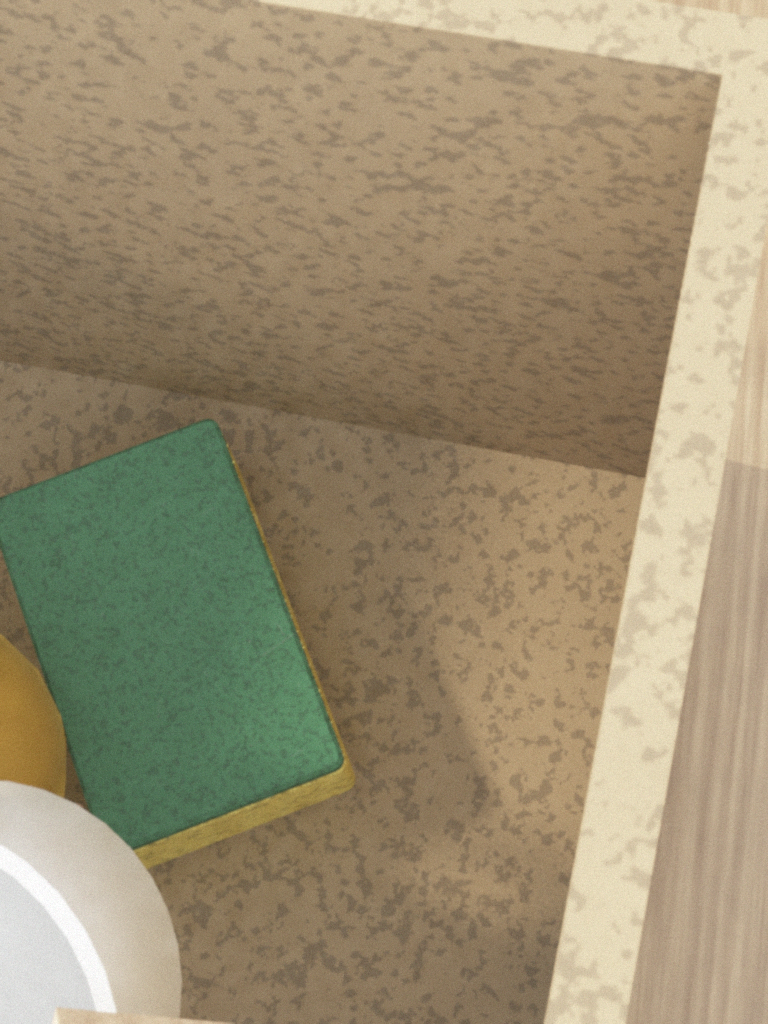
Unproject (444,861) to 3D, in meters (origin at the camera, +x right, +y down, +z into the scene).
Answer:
(0.015, 0.085, 0.500)

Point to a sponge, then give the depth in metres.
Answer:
[170,645], 0.479 metres

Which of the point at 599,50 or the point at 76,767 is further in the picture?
the point at 76,767

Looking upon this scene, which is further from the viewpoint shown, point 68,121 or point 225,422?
point 225,422

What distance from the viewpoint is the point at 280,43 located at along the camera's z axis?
335mm

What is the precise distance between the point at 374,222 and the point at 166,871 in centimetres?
18.5

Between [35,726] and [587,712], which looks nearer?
[35,726]

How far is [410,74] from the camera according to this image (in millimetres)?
335

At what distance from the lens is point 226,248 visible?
429 mm

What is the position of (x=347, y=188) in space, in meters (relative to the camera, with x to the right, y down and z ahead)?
(-0.007, -0.060, 0.385)

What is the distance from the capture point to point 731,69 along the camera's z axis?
1.029 feet

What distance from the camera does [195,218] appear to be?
41.6 centimetres

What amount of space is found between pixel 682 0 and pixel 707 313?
0.282m

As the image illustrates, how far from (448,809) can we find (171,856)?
2.68 inches

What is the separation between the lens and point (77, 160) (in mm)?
400

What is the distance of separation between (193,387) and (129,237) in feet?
0.323

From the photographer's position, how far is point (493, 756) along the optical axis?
0.506 meters

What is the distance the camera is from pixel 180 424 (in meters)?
0.535
